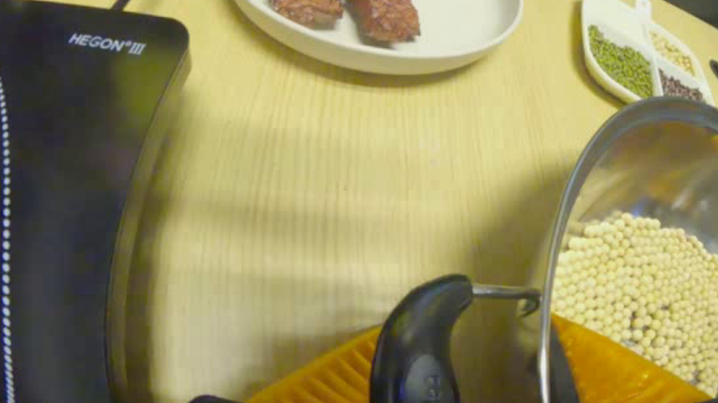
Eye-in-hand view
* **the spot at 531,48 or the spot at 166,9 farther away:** The spot at 531,48
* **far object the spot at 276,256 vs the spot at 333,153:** The spot at 333,153
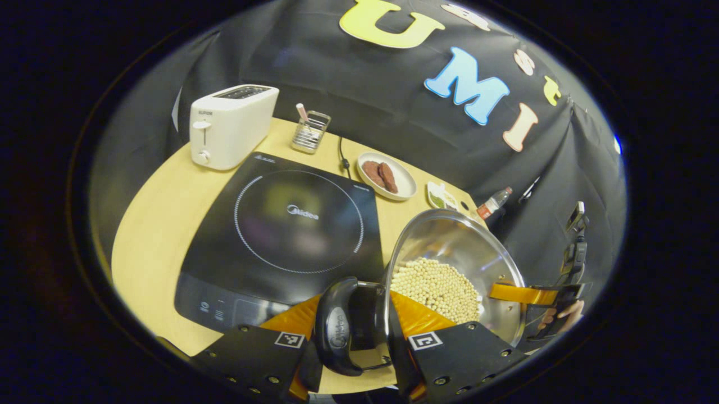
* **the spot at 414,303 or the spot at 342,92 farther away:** The spot at 342,92
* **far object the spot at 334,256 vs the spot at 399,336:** The spot at 334,256
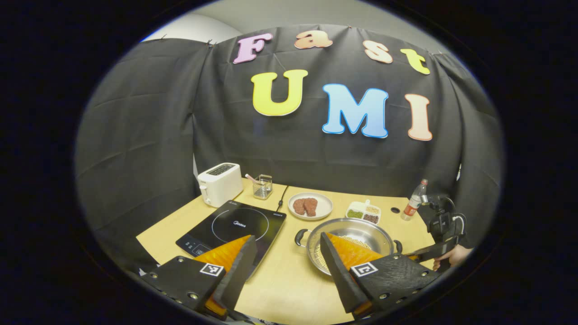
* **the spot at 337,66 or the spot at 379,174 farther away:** The spot at 379,174
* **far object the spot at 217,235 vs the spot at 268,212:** The spot at 268,212
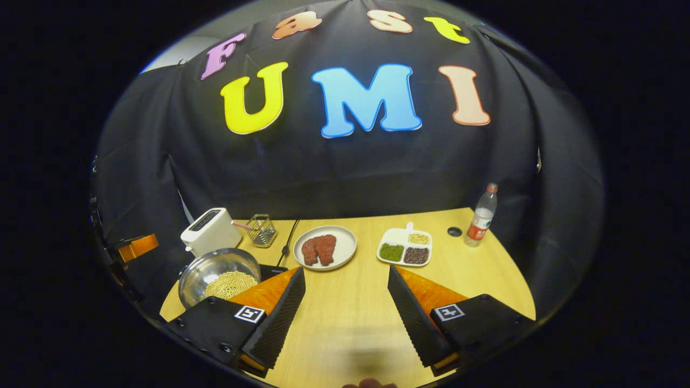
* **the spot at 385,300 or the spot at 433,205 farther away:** The spot at 433,205
